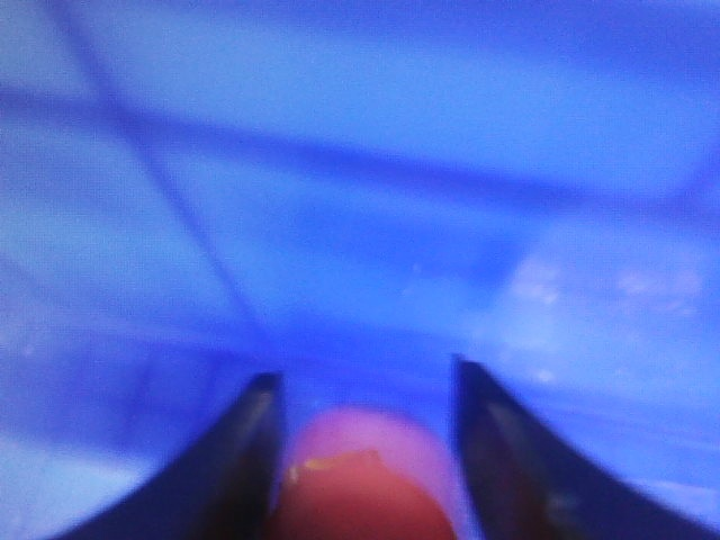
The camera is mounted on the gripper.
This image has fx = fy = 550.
How far back from the lens is the red button at pixel (362, 485)? Measure in cm.
9.3
Report the point-to-point distance between the spot at pixel (509, 509) and the red button at pixel (362, 485). Measure in cm.
2.8
Estimate depth: the spot at pixel (233, 381). Measure in cm.
18.3
Work out how much farther the spot at pixel (288, 366) lies from the camera than the spot at pixel (509, 509) does. Measure in cm.
10.9
how far away is the spot at pixel (600, 502) from the camera in this shot
Measure in cm.
6.7
